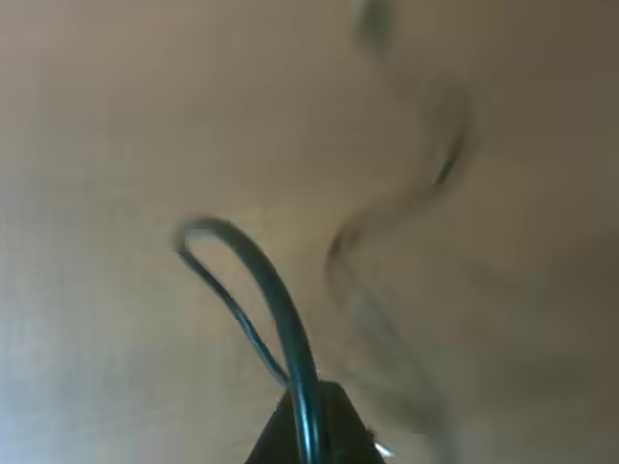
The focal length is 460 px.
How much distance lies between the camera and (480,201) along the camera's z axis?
0.225 meters

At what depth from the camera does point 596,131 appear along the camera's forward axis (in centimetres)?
24.9

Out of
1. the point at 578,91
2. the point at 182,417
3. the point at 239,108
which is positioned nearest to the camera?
the point at 182,417

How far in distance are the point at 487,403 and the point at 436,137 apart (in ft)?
0.423

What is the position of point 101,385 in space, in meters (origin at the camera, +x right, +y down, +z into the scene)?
(-0.080, 0.059, 0.178)

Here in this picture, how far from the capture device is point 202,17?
0.809ft

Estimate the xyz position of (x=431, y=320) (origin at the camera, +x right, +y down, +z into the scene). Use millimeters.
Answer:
(54, 39, 201)

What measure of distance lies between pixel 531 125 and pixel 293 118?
128mm

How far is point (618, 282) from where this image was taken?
0.218 metres

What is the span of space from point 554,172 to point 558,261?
4.9 cm

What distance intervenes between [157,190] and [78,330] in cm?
6.7

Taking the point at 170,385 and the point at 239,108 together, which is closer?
the point at 170,385

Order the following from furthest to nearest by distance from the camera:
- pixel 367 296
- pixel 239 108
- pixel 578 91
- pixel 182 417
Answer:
1. pixel 578 91
2. pixel 239 108
3. pixel 367 296
4. pixel 182 417

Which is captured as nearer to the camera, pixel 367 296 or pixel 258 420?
pixel 258 420

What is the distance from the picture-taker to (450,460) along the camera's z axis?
0.181m

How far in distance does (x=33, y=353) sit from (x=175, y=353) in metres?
0.054

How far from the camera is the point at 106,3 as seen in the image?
0.243 meters

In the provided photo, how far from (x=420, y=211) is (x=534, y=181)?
65mm

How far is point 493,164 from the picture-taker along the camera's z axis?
234 mm

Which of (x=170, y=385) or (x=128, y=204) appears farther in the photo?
(x=128, y=204)

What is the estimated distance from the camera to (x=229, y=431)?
0.176m

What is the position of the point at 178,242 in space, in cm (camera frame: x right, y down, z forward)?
(-5.7, 0.5, 20.1)

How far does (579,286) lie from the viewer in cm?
21.5
